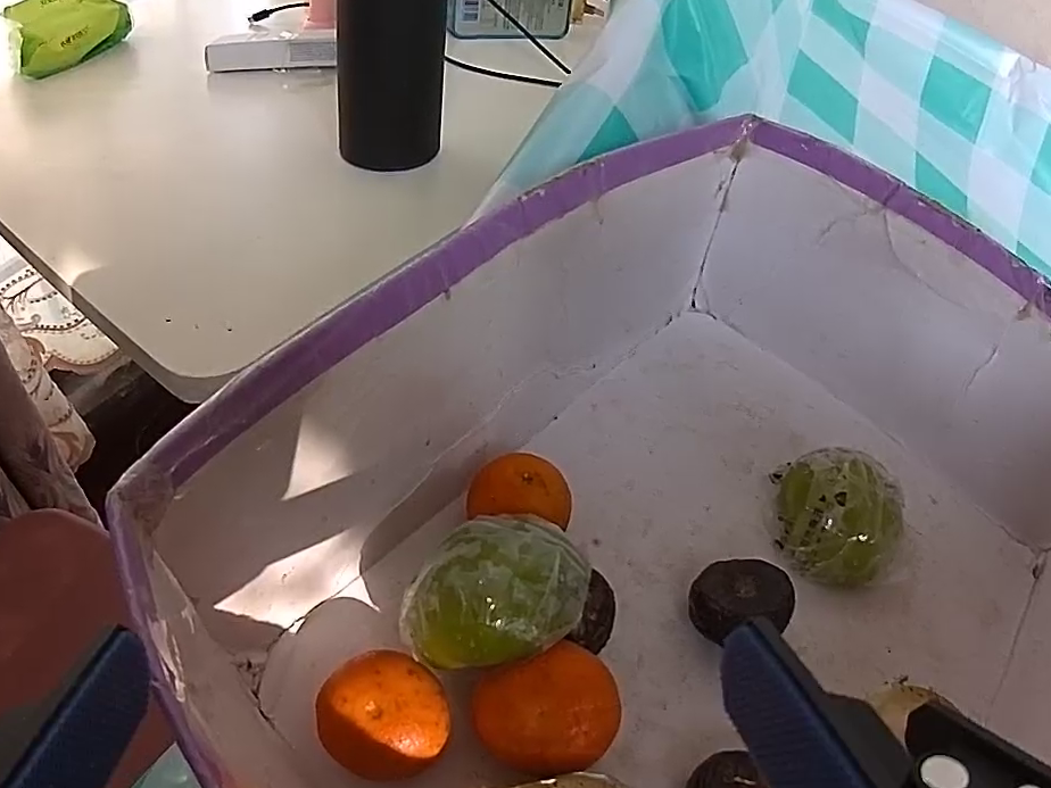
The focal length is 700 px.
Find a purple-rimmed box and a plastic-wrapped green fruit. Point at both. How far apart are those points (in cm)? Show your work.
Purple-rimmed box: at (727, 299), depth ≈ 33.9 cm
Plastic-wrapped green fruit: at (499, 591), depth ≈ 19.9 cm
Gap in the image plane ≈ 17.6 cm
Depth gap = 33.9 − 19.9 = 14.0 cm
Distance = √(gap in the image plane² + depth gap²) = √(17.6² + 14.0²) = 22.5 cm
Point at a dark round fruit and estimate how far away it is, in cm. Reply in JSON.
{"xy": [734, 591], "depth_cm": 23.0}
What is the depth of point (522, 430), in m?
0.293
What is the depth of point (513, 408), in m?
0.284
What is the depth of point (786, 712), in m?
0.083
